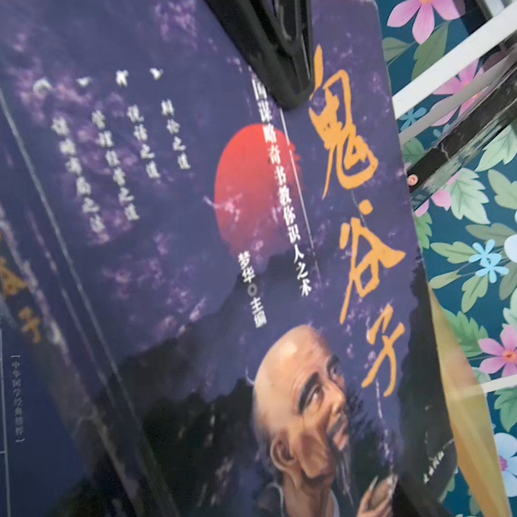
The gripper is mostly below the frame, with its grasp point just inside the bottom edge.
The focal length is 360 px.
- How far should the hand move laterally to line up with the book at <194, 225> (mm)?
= left: 11
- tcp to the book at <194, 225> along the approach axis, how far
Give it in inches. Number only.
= 1.0
